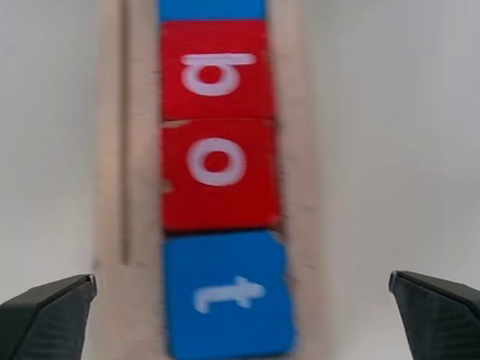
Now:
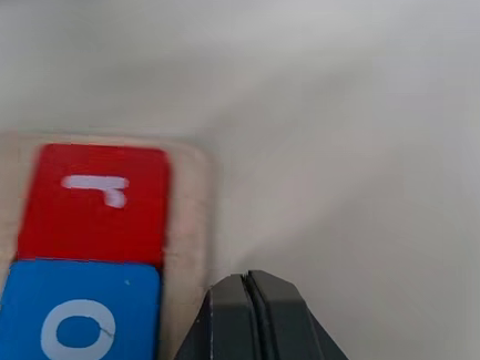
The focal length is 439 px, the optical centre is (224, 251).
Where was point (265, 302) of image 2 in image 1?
on the gripper
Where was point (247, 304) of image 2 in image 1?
on the gripper
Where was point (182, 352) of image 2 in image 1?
on the gripper
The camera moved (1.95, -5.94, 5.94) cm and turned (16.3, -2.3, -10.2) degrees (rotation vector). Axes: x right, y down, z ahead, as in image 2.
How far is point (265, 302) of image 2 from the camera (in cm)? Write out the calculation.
Same point in image 1: it moves with the camera, so can't triangulate
Depth ≈ 7.5 cm
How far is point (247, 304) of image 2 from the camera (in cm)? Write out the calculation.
Same point in image 1: it moves with the camera, so can't triangulate
Depth ≈ 7.7 cm
